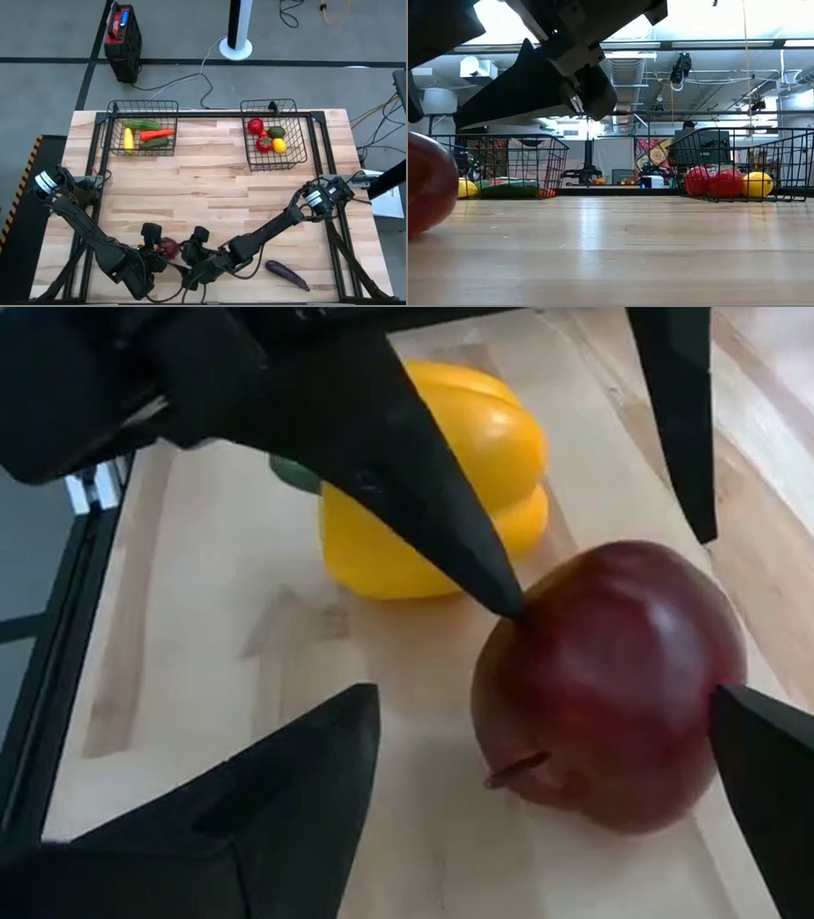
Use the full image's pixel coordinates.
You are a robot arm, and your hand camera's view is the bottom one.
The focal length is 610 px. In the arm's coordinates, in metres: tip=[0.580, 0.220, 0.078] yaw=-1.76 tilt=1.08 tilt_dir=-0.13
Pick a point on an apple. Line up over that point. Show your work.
Apple: at (609, 685)
Going straight down, the gripper lands at: (568, 827)
Gap right in the picture ≈ 0.011 m
Gap up in the picture ≈ 0.016 m
Picture right, in the arm's axes = (cos(yaw), sin(yaw)) = (cos(-1.76), sin(-1.76)) = (-0.188, -0.982)
Picture up, in the arm's axes = (-sin(yaw), cos(yaw)) = (0.982, -0.188)
Move = gap right × picture right + gap up × picture up = 0.011 × (-0.188, -0.982) + 0.016 × (0.982, -0.188) = (0.014, -0.014) m
Goal = tip + move = (0.580, 0.220) + (0.014, -0.014) = (0.594, 0.206) m
Length of the move = √(0.014² + (-0.014)²) = 0.01980 m
Lined up before the move (within 0.02 m)? 0.01980 < 0.02, so yes
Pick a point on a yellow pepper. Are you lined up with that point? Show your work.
Yellow pepper: at (483, 445)
Going straight down, the gripper lands at: (568, 827)
Gap right in the picture ≈ -0.017 m
Gap up in the picture ≈ 0.101 m
Picture right, in the arm's axes = (cos(yaw), sin(yaw)) = (cos(-1.76), sin(-1.76)) = (-0.188, -0.982)
Picture up, in the arm's axes = (-sin(yaw), cos(yaw)) = (0.982, -0.188)
Move = gap right × picture right + gap up × picture up = -0.017 × (-0.188, -0.982) + 0.101 × (0.982, -0.188) = (0.102, -0.002) m
Goal = tip + move = (0.580, 0.220) + (0.102, -0.002) = (0.682, 0.218) m
Length of the move = √(0.102² + (-0.002)²) = 0.102 m
Lined up (within 0.02 m)? 0.102 ≥ 0.02, so no
